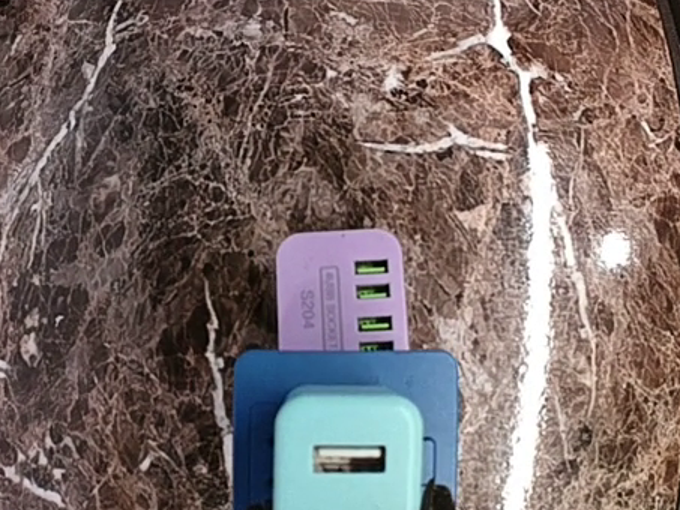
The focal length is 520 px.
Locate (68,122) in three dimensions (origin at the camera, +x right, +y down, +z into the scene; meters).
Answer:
(-0.138, -0.068, 0.231)

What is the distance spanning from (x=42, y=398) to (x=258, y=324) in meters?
0.110

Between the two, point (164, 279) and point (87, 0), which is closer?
point (164, 279)

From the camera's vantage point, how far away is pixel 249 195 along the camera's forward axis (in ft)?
0.736

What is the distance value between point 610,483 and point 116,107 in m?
0.298

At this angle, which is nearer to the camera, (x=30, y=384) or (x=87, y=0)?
(x=30, y=384)

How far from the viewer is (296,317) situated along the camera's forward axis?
177mm

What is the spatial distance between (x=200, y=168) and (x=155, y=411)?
11.1 cm

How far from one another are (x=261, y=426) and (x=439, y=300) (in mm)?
119

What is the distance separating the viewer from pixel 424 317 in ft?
0.704

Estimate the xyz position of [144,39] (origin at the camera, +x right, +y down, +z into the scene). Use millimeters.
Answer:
(-101, -114, 241)

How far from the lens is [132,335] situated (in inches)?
8.32

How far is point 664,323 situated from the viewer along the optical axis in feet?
0.704

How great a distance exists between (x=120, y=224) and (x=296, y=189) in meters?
0.082

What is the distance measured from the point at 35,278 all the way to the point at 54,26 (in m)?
0.148

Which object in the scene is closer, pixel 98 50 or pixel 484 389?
pixel 484 389

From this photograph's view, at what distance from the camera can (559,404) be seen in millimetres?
208

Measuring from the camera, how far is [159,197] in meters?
0.224

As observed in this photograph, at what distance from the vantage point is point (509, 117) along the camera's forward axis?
0.233m

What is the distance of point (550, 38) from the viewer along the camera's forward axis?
0.799 feet

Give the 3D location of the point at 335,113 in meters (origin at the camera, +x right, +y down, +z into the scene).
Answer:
(-0.002, -0.065, 0.233)
